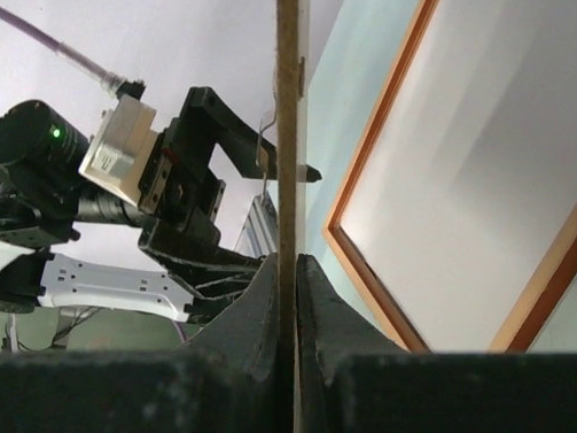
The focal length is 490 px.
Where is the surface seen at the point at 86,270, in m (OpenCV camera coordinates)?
(-0.270, 0.072, 0.664)

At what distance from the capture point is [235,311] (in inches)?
3.78

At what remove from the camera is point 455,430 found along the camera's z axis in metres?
0.031

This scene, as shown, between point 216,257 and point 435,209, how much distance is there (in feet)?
0.762

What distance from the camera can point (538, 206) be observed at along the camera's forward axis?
0.365 m

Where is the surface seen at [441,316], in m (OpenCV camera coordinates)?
(0.135, 0.088, 0.438)

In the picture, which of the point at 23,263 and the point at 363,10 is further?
the point at 363,10

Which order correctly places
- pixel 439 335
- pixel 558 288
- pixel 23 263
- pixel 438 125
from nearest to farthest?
pixel 558 288 < pixel 439 335 < pixel 438 125 < pixel 23 263

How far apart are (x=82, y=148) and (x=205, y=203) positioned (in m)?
0.106

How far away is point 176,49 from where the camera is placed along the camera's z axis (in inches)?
33.77

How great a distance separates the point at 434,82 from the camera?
20.68 inches

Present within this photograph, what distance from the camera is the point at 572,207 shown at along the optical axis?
1.110 feet

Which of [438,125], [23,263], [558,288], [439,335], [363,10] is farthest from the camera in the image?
[363,10]

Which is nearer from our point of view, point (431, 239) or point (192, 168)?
point (192, 168)

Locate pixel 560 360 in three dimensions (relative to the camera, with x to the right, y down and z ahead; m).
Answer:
(0.019, 0.010, 0.034)

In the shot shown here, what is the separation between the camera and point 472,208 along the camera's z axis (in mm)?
431

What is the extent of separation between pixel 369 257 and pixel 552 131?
0.828 feet

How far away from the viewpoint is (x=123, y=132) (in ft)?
1.002

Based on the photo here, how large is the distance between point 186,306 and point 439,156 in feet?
1.287

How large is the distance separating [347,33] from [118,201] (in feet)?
1.736

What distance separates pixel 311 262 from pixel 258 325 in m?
0.046

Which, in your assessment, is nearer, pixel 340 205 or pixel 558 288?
pixel 558 288

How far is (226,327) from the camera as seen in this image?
0.088 m
